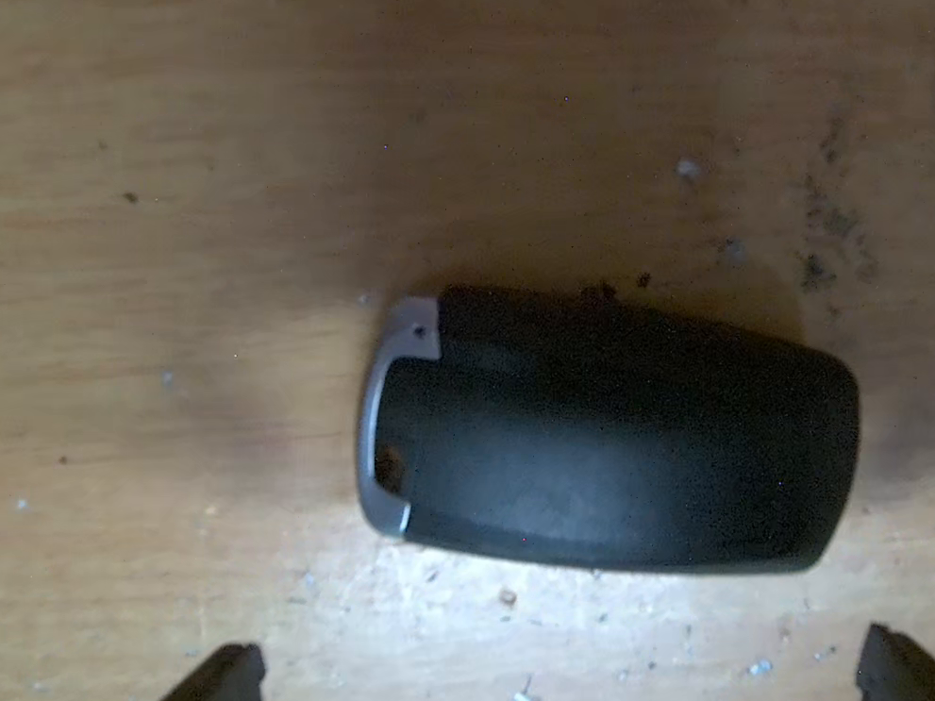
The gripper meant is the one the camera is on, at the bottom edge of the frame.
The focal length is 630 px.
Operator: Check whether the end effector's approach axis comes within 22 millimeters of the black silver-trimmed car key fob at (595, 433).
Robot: no
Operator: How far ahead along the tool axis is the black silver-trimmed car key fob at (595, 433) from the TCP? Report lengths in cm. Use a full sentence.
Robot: The approach depth from the fingertips to the black silver-trimmed car key fob at (595, 433) is about 1.1 centimeters.
